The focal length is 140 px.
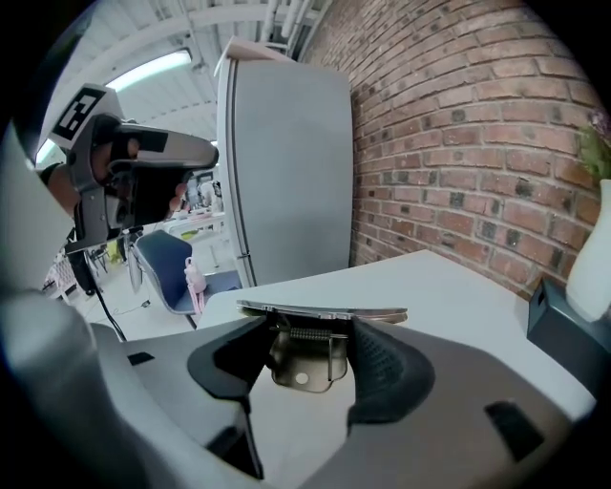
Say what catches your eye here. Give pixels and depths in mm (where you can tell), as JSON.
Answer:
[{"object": "plate", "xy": [321, 312]}, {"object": "bracket", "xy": [304, 361], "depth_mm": 94}]

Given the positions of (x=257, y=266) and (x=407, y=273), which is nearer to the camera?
(x=407, y=273)

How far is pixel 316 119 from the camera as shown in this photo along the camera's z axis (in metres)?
0.488

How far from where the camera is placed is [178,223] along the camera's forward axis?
1.025 meters

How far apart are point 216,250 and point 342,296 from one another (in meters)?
2.319

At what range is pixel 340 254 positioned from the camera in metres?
0.755

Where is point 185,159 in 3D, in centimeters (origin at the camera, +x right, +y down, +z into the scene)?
(-11.4, -7.8, 9.9)

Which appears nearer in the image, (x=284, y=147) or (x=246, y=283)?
(x=284, y=147)

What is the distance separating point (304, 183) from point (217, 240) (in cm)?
124.1

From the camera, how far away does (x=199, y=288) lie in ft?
2.251

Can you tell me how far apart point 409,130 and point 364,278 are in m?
0.523

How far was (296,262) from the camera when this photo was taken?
68.4cm

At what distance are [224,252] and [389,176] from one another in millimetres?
2298

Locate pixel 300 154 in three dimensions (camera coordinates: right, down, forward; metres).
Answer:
(-0.033, -0.357, 0.523)

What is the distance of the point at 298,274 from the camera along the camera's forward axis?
712mm

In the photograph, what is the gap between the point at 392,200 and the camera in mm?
516

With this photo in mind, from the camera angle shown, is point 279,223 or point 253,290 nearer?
point 253,290

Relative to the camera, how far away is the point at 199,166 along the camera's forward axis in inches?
4.58
